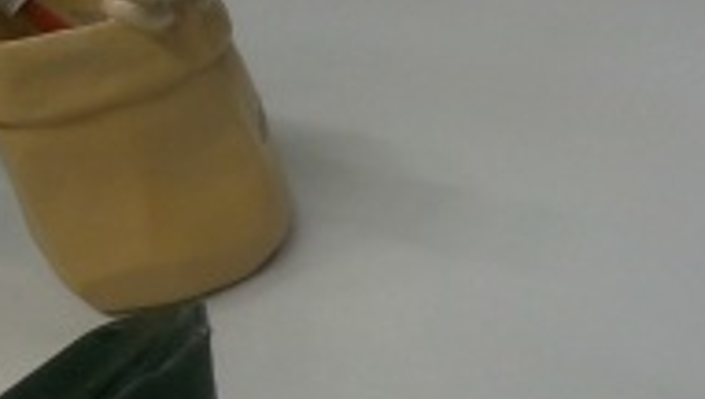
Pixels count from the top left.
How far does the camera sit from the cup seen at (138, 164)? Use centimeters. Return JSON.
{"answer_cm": 21.3}
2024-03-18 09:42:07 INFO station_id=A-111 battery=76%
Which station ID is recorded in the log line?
A-111
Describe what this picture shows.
A tan, rounded container with a folded-over rim and some items inside stands on a pale surface, with a dark green object at the bottom edge.
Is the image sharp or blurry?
Blurry
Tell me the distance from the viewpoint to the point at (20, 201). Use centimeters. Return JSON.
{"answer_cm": 22.6}
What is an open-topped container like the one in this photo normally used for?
It is used for holding and storing small items.
